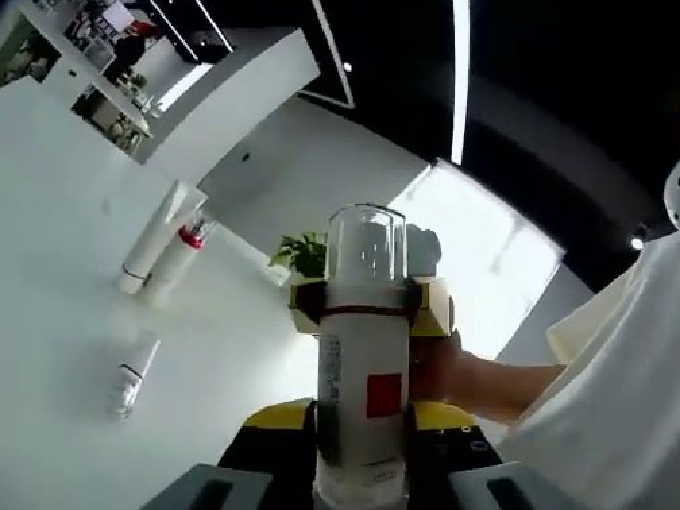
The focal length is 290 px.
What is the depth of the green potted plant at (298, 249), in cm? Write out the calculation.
True size ≈ 16.5 cm
Edge pixels: (298, 236), (298, 273)
Apparent size = 273 - 236 = 37 px
Distance from the camera = focal length · true size / apparent size = 290 · 16.5 / 37 = 129.3 cm
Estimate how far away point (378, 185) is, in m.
2.928
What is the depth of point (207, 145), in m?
2.337
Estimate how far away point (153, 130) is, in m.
2.051
